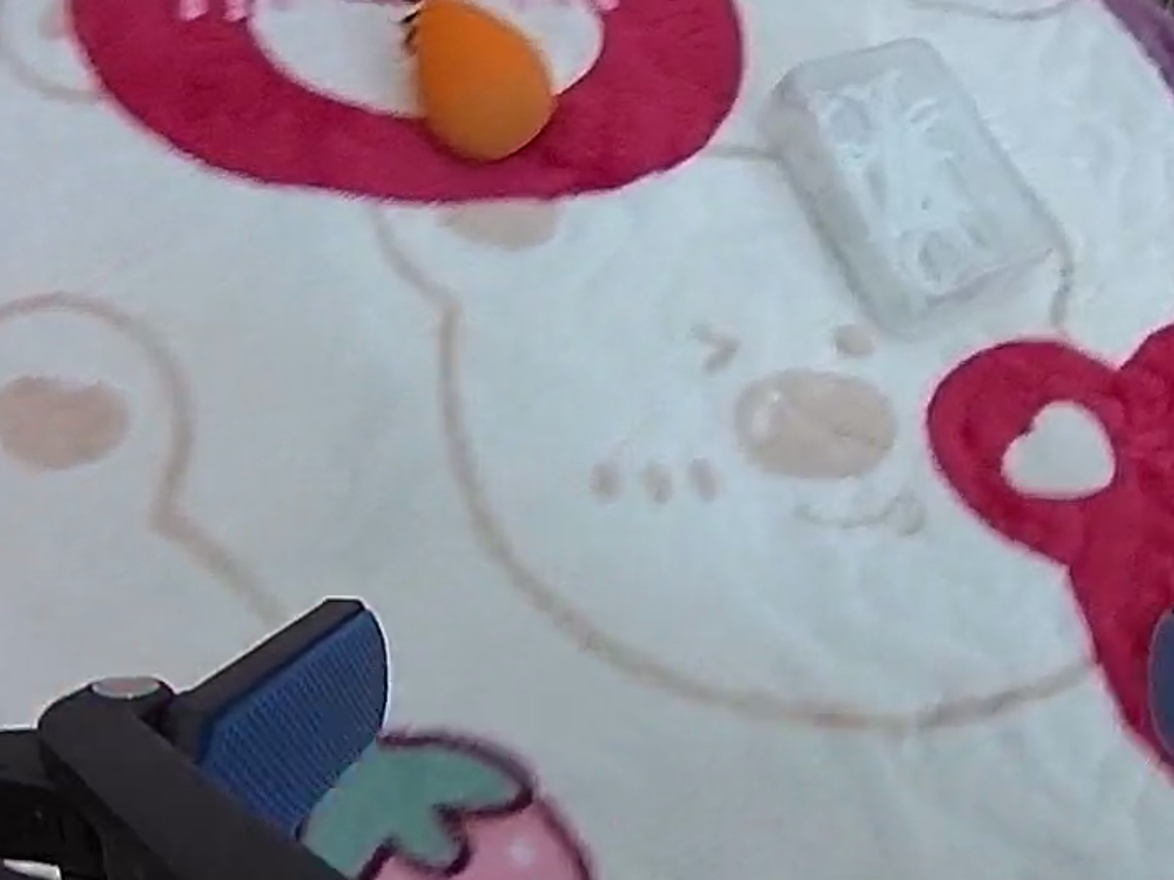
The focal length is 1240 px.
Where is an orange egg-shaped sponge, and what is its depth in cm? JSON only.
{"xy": [484, 90], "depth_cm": 35.0}
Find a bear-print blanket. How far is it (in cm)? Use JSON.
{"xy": [770, 616], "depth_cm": 32.1}
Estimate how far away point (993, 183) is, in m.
0.391
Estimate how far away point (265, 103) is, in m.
0.348
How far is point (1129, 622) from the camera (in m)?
0.346
